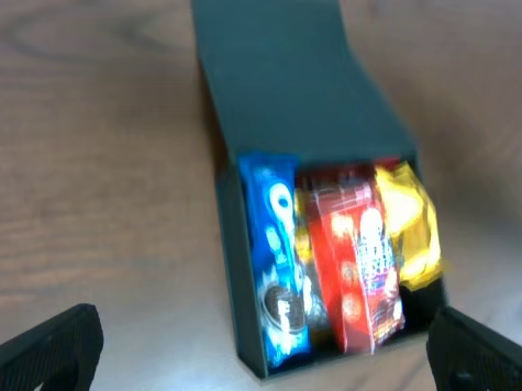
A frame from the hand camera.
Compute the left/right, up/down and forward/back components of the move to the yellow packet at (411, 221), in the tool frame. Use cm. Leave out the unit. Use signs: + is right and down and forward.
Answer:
13.7, 9.1, 21.4
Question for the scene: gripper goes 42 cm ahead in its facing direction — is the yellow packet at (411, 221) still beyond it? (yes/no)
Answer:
no
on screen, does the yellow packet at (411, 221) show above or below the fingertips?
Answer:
above
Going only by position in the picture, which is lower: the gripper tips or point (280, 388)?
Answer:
point (280, 388)
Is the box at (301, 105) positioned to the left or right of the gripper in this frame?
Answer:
right
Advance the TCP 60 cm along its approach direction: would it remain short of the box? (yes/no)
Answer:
no
